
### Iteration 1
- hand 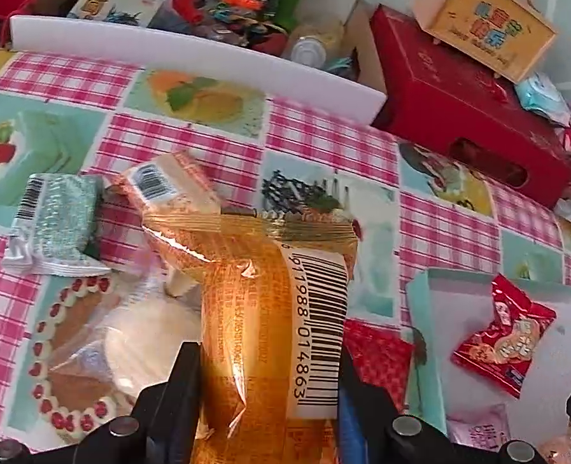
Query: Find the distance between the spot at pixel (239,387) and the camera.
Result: 8.9 cm
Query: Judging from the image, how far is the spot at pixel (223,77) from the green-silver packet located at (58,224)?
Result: 22.2 cm
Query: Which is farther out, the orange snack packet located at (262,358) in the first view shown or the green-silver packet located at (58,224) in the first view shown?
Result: the green-silver packet
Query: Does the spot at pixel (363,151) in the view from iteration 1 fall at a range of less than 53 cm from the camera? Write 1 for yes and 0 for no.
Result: 1

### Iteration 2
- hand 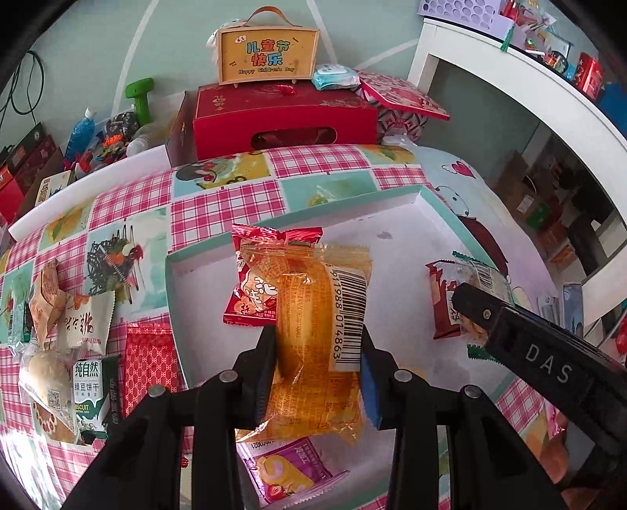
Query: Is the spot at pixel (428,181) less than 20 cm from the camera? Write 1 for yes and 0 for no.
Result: 0
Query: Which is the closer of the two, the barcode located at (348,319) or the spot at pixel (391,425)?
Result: the spot at pixel (391,425)

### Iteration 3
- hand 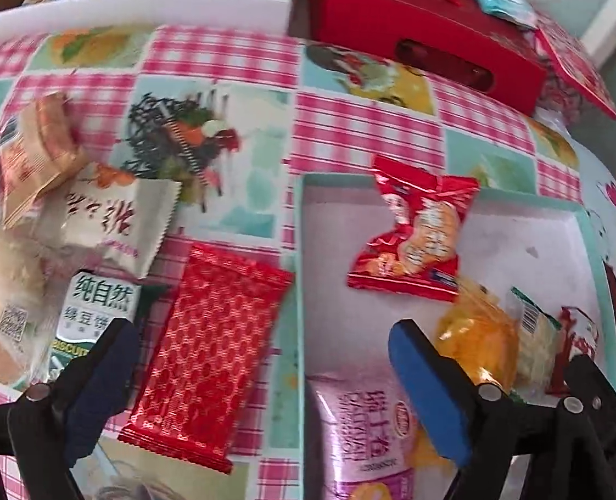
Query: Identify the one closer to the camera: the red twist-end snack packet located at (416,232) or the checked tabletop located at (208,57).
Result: the red twist-end snack packet

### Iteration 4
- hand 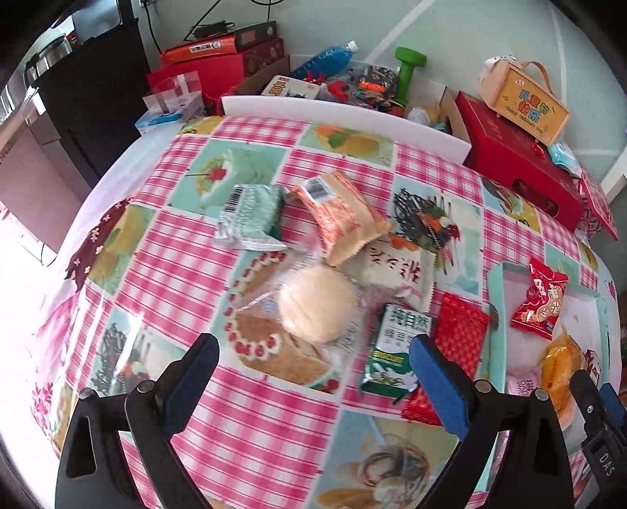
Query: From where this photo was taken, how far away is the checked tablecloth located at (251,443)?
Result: 14.9 cm
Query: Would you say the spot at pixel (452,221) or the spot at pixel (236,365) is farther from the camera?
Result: the spot at pixel (452,221)
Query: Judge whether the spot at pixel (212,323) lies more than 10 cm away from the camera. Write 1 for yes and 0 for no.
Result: 1

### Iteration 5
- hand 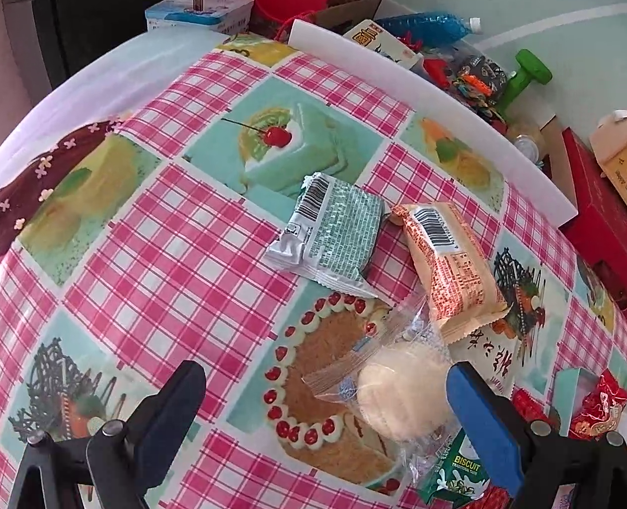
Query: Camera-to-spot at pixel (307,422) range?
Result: 15.1 cm
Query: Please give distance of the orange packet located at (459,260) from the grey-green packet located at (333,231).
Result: 7.9 cm
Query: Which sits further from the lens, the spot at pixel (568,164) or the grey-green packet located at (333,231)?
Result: the spot at pixel (568,164)
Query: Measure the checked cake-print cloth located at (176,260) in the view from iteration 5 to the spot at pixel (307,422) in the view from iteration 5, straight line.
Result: 12.1 cm
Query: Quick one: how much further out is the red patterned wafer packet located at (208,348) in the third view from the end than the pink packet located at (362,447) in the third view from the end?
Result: 2.5 cm
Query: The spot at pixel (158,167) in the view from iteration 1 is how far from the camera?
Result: 23.9 cm
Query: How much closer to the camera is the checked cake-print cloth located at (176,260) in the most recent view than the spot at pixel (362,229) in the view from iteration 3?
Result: 4.6 cm
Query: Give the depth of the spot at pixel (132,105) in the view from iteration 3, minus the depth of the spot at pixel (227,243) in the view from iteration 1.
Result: 9.8 cm
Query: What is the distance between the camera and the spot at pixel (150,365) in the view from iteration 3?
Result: 15.5 cm
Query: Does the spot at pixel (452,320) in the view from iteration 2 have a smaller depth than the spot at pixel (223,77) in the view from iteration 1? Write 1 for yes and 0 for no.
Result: 1
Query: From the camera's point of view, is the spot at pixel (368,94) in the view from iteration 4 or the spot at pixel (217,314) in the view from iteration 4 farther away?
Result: the spot at pixel (368,94) in the view from iteration 4
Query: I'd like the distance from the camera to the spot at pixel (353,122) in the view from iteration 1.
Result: 36.5 cm
